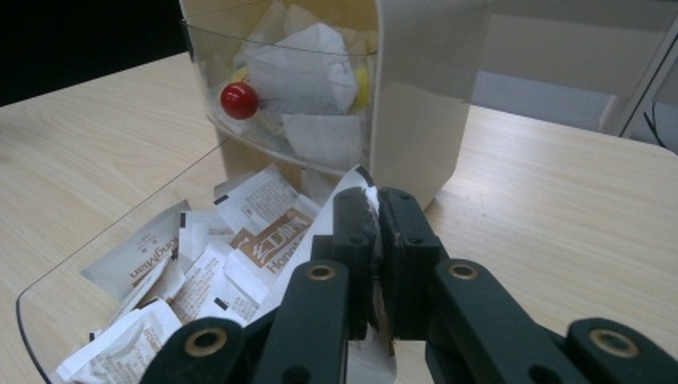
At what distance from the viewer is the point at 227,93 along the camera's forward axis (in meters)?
0.16

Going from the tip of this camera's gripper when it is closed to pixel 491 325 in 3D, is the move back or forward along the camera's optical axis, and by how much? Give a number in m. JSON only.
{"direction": "back", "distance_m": 0.057}

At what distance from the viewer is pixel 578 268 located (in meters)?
0.26

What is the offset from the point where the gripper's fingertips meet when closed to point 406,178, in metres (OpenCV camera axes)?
(0.033, -0.015, 0.100)

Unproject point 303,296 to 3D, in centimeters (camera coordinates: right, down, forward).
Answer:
(-0.6, 1.9, 6.3)

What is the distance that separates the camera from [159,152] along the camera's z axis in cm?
38.7

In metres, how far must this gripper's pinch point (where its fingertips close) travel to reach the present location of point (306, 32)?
0.08

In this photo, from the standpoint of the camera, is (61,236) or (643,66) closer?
(61,236)

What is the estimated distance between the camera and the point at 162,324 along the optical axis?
0.17 m

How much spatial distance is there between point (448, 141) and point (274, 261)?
0.16m

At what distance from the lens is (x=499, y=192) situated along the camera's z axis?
32.6 centimetres

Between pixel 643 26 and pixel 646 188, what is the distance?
98.7cm

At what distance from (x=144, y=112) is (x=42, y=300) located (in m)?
0.30

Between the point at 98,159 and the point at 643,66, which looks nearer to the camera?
the point at 98,159

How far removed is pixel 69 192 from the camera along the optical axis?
1.086 feet

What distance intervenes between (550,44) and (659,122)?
63.4cm

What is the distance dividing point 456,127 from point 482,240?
0.09m

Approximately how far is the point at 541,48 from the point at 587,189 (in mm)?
1016

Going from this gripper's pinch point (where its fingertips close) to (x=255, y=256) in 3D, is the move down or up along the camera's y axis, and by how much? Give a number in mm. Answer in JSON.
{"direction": "down", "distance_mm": 29}

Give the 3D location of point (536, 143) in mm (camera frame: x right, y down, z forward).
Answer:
(228, -56, 398)

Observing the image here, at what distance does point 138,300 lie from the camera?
0.582ft

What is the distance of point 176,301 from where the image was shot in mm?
189

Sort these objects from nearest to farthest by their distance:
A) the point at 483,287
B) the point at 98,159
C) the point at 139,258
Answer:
the point at 483,287 < the point at 139,258 < the point at 98,159

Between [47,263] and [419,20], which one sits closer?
[419,20]

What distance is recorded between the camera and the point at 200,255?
0.20 meters

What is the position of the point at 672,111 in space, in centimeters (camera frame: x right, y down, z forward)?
(124.1, -30.0, 128.6)

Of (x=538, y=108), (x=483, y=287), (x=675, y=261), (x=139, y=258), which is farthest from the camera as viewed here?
(x=538, y=108)
